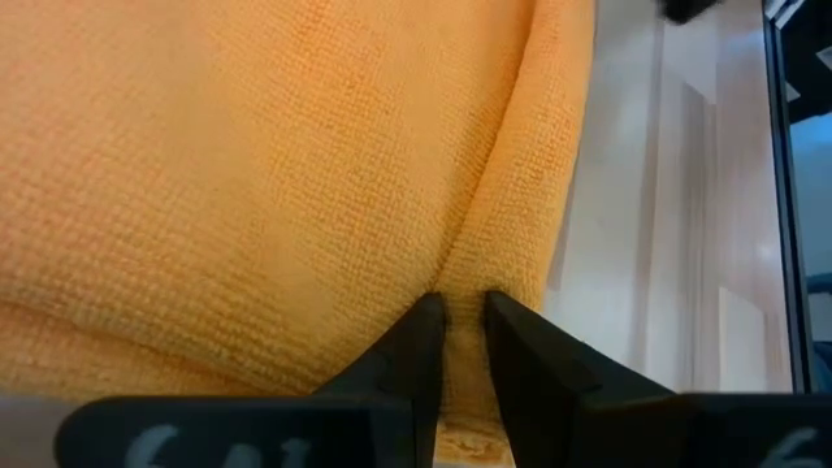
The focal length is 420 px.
Check the distance from my fingertips to the orange towel at [464, 281]. Answer in a sentence.
The gap from the gripper tips to the orange towel at [464, 281] is around 1 cm.
